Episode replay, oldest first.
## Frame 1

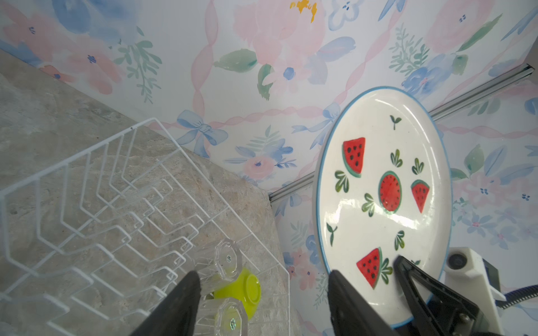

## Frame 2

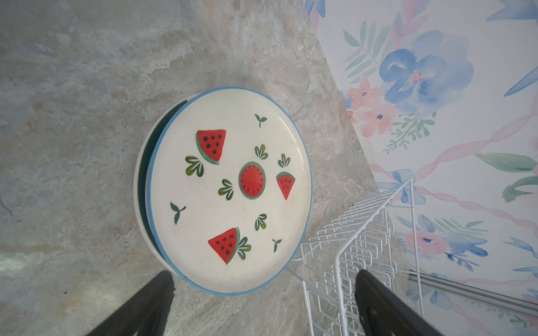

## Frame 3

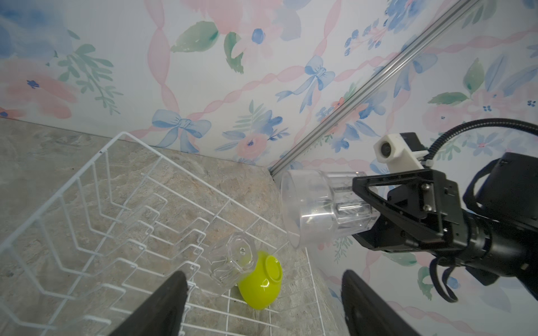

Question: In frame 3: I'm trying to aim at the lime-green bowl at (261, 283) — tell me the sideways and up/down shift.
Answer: 0.4 cm to the left, 26.3 cm down.

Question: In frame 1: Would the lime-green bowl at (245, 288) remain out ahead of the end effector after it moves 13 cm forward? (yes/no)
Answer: Yes.

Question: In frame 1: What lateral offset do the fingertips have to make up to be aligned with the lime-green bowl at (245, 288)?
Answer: 3.6 cm to the left.

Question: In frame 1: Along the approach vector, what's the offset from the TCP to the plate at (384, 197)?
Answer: Approximately 9.8 cm.

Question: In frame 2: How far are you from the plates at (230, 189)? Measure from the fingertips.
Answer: Approximately 12.2 cm.

